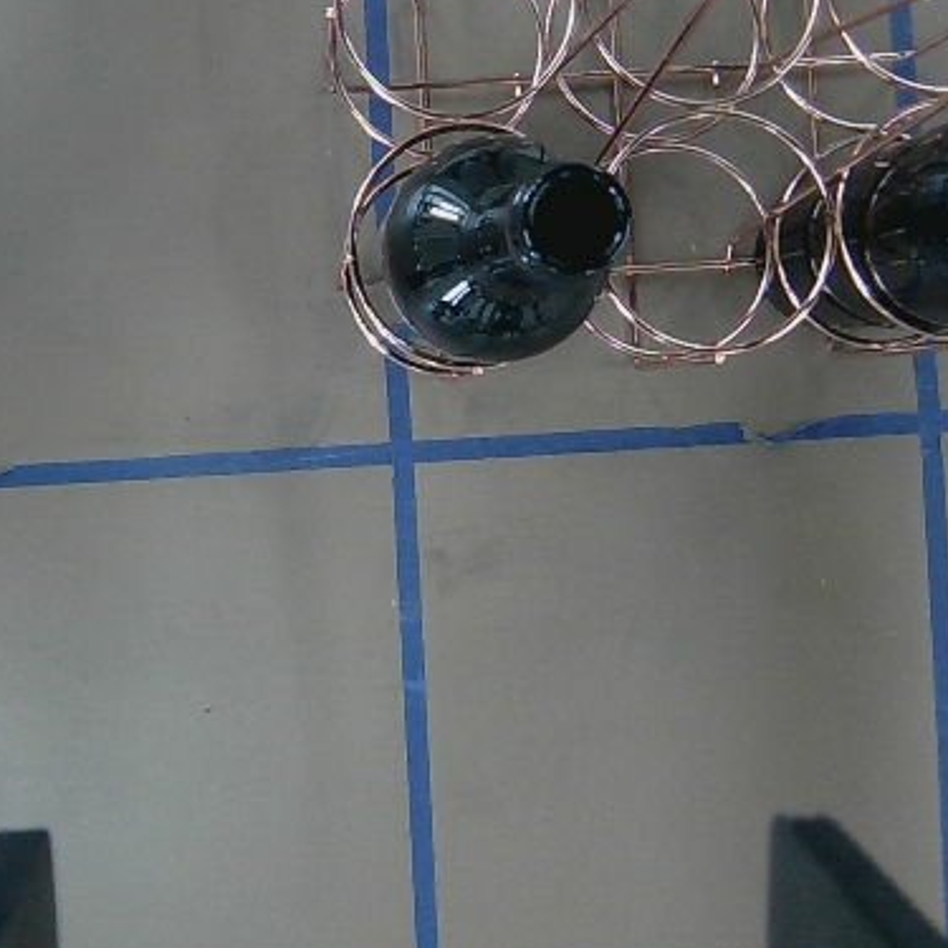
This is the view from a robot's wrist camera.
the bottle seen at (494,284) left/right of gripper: Right
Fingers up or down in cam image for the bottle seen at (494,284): Up
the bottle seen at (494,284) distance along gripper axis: 19cm
